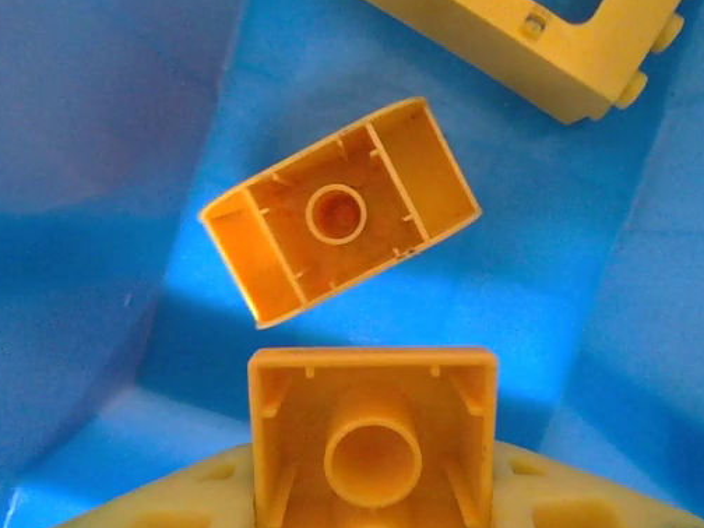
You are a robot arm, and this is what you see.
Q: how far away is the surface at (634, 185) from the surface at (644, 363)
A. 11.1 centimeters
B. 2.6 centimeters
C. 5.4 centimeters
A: C
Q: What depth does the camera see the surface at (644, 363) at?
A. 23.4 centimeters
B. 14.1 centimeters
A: B
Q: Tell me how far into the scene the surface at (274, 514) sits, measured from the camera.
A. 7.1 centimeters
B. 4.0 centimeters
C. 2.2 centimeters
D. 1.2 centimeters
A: A
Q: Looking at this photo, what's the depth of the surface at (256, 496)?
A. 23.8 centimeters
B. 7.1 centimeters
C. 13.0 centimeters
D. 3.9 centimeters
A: B
